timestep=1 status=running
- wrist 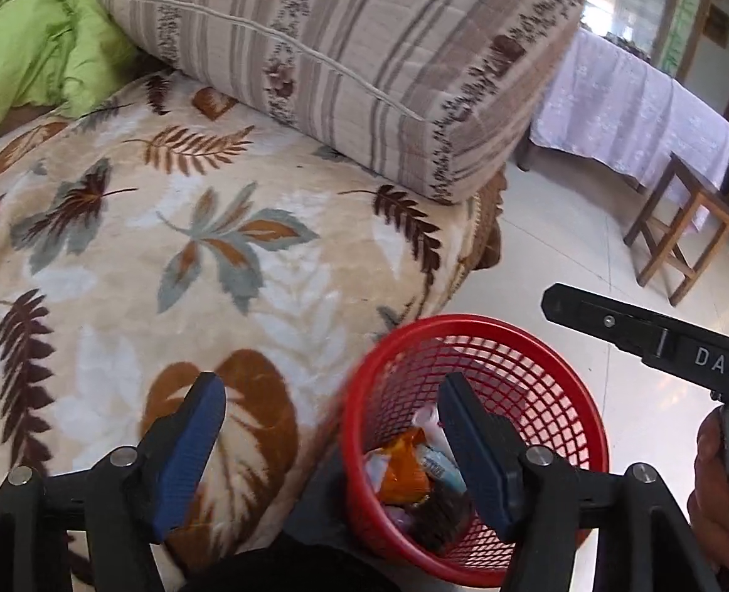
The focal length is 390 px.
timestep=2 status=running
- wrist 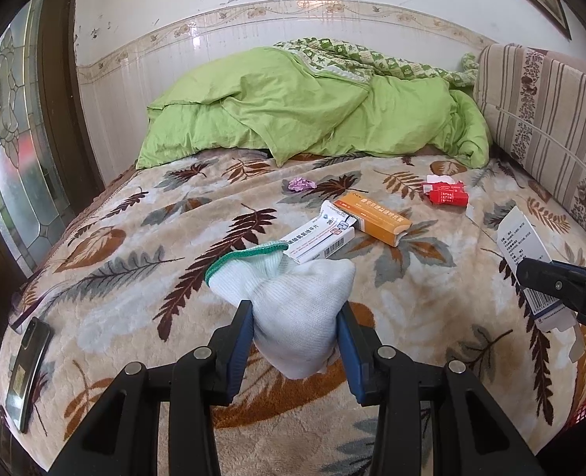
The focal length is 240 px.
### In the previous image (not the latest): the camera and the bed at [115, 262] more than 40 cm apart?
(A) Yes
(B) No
(B) No

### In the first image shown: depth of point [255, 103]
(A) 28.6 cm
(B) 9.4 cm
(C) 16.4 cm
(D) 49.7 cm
(D) 49.7 cm

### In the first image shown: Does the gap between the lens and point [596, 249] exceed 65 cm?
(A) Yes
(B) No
(A) Yes

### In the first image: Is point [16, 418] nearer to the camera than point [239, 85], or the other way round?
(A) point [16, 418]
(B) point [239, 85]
(A) point [16, 418]

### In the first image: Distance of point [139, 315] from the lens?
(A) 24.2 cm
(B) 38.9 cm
(A) 24.2 cm

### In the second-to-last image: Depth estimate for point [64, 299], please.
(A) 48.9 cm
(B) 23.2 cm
(B) 23.2 cm

